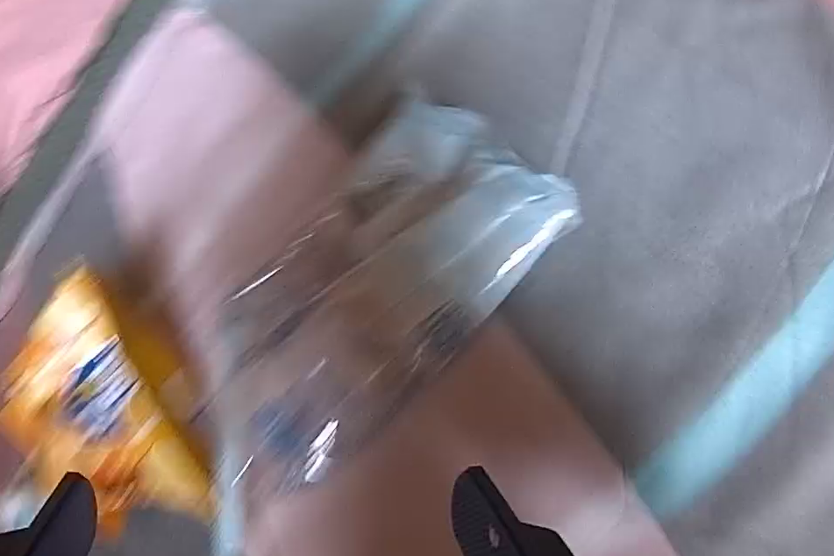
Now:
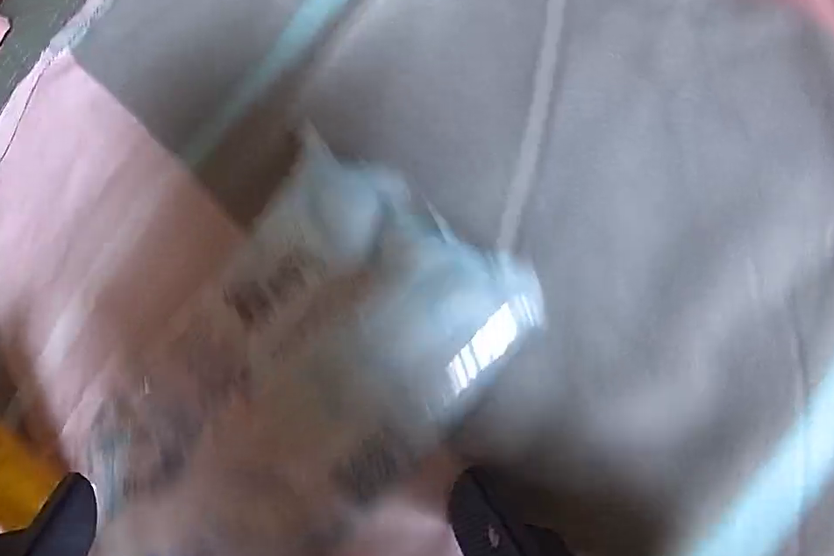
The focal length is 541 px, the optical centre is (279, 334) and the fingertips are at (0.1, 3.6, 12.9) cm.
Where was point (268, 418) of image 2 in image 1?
[366, 295]
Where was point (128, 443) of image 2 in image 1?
[252, 320]
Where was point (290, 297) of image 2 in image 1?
[387, 207]
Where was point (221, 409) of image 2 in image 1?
[329, 291]
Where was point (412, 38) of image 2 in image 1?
[496, 11]
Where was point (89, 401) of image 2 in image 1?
[220, 292]
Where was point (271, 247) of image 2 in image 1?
[378, 171]
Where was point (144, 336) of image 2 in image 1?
[269, 242]
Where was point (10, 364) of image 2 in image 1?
[147, 267]
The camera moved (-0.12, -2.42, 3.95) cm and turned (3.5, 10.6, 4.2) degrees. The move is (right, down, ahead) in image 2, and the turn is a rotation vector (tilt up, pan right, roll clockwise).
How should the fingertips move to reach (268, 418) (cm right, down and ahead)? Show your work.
In image 1: (366, 295)
Lens distortion: small
Without the rotation = (366, 295) rotated by (-3.5, -10.6, -4.2) degrees = (263, 326)
Disparity in y = 326 - 418 = -92 px
Pixels from centre = 326 - 334 = -8 px
Depth = (focal length * move down - pixels from centre * move ahead) / disparity = (541 * (-2.42) - (-8) * 3.95) / (-92) = (-1309.22 - (-31.6)) / (-92) = -1277.62 / (-92) = 13.9 cm
Right of the camera = (x - centre x) * depth / focal length = (268 - 279) * 13.9 / 541 = -0.3 cm
Down from the camera = (y - centre y) * depth / focal length = (418 - 334) * 13.9 / 541 = 2.2 cm
Offset = (right, down, depth) - fingertips = (-0.3, 2.2, 13.9) - (0.1, 3.6, 12.9) = (-0.4, -1.4, 1.0) cm
Between the fingers? maybe
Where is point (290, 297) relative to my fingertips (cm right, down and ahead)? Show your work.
In image 1: (387, 207)
Lens distortion: too large to triangulate
Depth: about 15.2 cm
Right of the camera = (x - centre x) * depth / focal length = (290 - 279) * 15.2 / 541 = 0.3 cm
Down from the camera = (y - centre y) * depth / focal length = (297 - 334) * 15.2 / 541 = -1.0 cm
Offset = (right, down, depth) - fingertips = (0.3, -1.0, 15.2) - (0.1, 3.6, 12.9) = (0.2, -4.6, 2.3) cm
Between the fingers? no
